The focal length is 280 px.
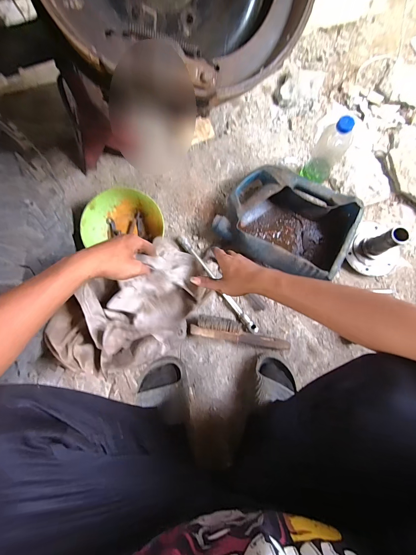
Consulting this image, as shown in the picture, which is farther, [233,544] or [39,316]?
[39,316]

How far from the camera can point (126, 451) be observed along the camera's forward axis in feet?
1.30

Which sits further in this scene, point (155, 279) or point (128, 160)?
point (128, 160)

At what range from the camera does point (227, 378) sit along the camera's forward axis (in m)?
0.67

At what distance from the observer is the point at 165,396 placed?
1.934 ft

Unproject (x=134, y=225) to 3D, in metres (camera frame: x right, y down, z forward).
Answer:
(-0.194, -0.137, 0.724)

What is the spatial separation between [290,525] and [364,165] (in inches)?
31.00

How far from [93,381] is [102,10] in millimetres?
673

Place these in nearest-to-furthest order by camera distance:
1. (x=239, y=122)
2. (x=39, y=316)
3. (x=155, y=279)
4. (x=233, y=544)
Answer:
(x=233, y=544), (x=39, y=316), (x=155, y=279), (x=239, y=122)

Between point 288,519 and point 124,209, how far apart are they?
2.236 feet

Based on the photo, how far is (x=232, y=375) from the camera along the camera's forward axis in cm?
67.2

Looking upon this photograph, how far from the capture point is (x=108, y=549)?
28.4 cm

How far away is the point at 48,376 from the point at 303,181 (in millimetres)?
793

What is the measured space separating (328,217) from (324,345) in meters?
0.33

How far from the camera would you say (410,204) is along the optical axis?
0.73 meters

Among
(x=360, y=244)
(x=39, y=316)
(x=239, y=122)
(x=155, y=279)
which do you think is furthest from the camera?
(x=239, y=122)

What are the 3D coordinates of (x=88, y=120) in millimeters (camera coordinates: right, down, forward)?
(-275, -360, 636)

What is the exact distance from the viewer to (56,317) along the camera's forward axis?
0.59 metres

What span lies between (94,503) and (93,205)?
58.5 cm

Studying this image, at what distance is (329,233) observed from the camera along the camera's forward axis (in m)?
0.73

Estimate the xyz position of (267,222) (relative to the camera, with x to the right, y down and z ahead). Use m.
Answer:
(0.160, -0.147, 0.739)

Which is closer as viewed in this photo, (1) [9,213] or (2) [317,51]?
(1) [9,213]

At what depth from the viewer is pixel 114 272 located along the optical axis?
414 millimetres
